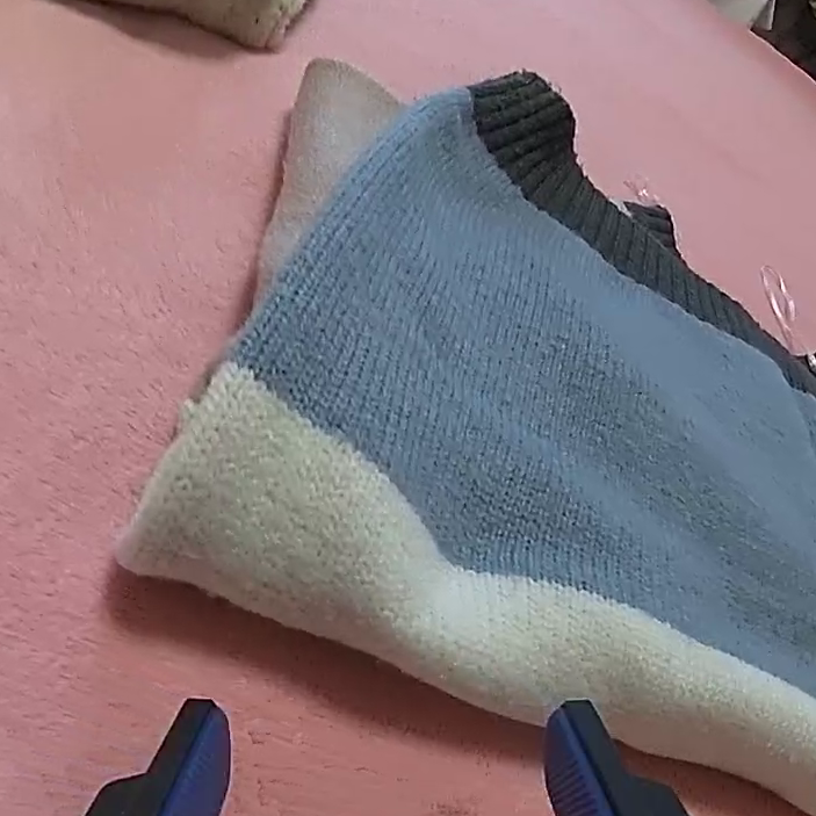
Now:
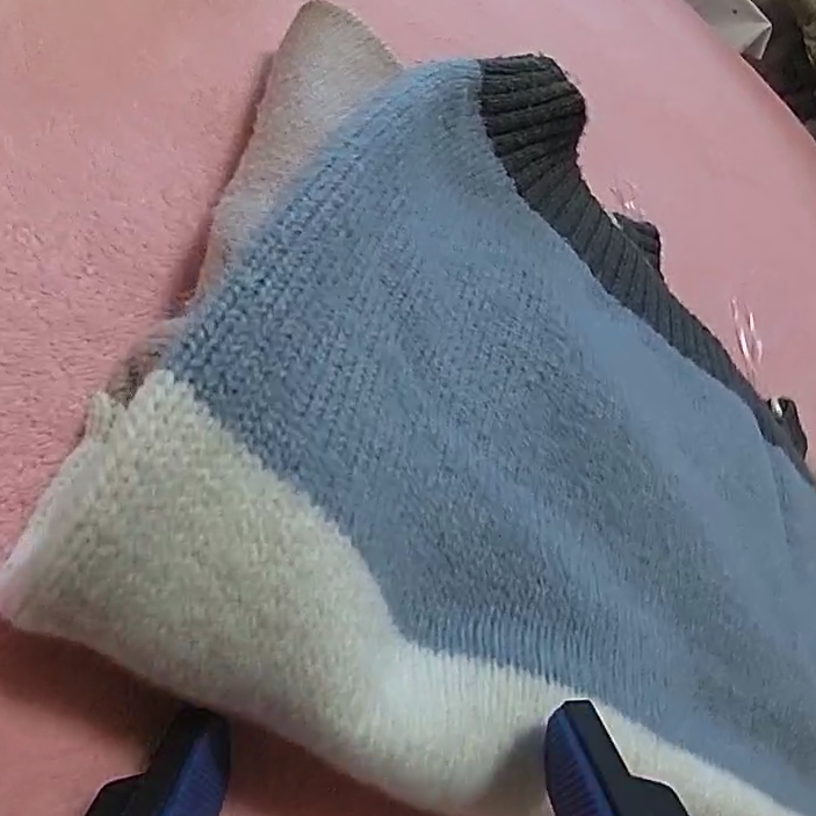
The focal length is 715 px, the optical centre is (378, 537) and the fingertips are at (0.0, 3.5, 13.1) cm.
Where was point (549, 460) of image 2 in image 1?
[568, 416]
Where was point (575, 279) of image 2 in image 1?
[586, 265]
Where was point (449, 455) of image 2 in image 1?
[474, 417]
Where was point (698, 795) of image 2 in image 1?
[734, 690]
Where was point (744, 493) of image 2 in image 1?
[771, 436]
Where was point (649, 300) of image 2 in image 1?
[662, 275]
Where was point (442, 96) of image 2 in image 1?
[438, 125]
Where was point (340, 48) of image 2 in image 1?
[346, 97]
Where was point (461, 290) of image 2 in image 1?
[475, 286]
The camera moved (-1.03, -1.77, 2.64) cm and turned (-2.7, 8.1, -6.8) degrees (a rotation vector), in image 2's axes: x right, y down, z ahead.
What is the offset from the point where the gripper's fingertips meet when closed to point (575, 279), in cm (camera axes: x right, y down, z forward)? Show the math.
In image 1: (586, 265)
Lens distortion: too large to triangulate
Depth ~ 21.0 cm
Right of the camera ~ 6.2 cm
Down from the camera ~ -8.2 cm
Offset = (right, down, depth) - fingertips = (6.2, -8.2, 21.0) - (0.0, 3.5, 13.1) = (6.2, -11.7, 7.9) cm
Between the fingers? no
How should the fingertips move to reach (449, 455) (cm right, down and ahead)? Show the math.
In image 1: (474, 417)
Lens distortion: small
Corrected for the turn = (474, 417) rotated by (2.7, -8.1, 6.8) degrees = (388, 390)
Disparity in y = 390 - 455 = -65 px
Pixels from centre = 390 - 537 = -147 px
Depth = (focal length * move down - pixels from centre * move ahead) / disparity = (715 * (-1.77) - (-147) * 2.64) / (-65) = (-1265.55 - (-388.08)) / (-65) = -877.47 / (-65) = 13.5 cm
Right of the camera = (x - centre x) * depth / focal length = (449 - 378) * 13.5 / 715 = 1.3 cm
Down from the camera = (y - centre y) * depth / focal length = (455 - 537) * 13.5 / 715 = -1.5 cm
Offset = (right, down, depth) - fingertips = (1.3, -1.5, 13.5) - (0.0, 3.5, 13.1) = (1.3, -5.0, 0.4) cm
Between the fingers? no
